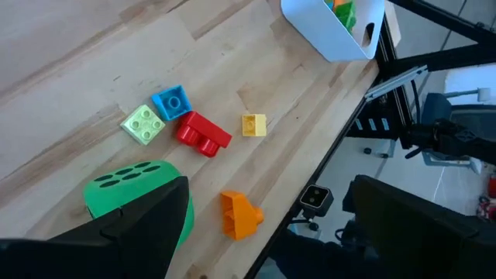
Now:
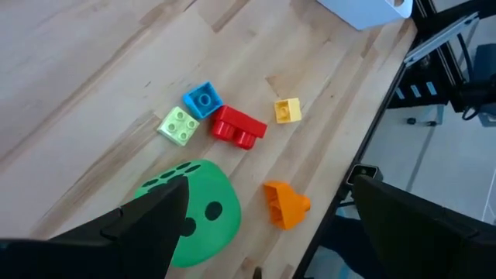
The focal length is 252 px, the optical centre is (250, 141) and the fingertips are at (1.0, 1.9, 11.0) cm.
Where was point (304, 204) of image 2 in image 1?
[258, 218]
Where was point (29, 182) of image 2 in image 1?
out of view
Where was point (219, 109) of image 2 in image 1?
[187, 114]
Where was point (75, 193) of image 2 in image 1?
[18, 178]
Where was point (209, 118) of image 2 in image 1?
[176, 121]
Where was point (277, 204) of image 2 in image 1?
[231, 214]
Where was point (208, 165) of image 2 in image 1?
[168, 167]
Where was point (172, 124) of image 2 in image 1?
[137, 121]
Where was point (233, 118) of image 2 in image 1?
[200, 124]
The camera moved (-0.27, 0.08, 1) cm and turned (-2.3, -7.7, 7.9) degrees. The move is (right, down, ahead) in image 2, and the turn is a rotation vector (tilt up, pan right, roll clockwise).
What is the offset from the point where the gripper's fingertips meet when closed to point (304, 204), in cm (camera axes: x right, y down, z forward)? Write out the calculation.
Same point in image 1: (258, 218)
Lens distortion: small
Corrected for the turn = (258, 218) rotated by (2.3, 7.7, -7.9) degrees = (302, 204)
Shift in x = 302 - 304 = -2 px, too small to triangulate
Estimated depth ≈ 35.7 cm
Right of the camera ≈ 7.8 cm
Down from the camera ≈ 9.0 cm
Offset = (right, down, depth) - fingertips = (7.8, 9.0, 35.7) - (1.0, 1.9, 11.0) = (6.8, 7.1, 24.7) cm
Between the fingers? no
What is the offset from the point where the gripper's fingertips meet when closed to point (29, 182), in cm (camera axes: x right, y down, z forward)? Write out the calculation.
Same point in image 1: out of view, so can't triangulate
Estimated depth ≈ 22.0 cm
Right of the camera ≈ -19.6 cm
Down from the camera ≈ 3.6 cm
Offset = (right, down, depth) - fingertips = (-19.6, 3.6, 22.0) - (1.0, 1.9, 11.0) = (-20.6, 1.7, 11.0) cm
Between the fingers? no
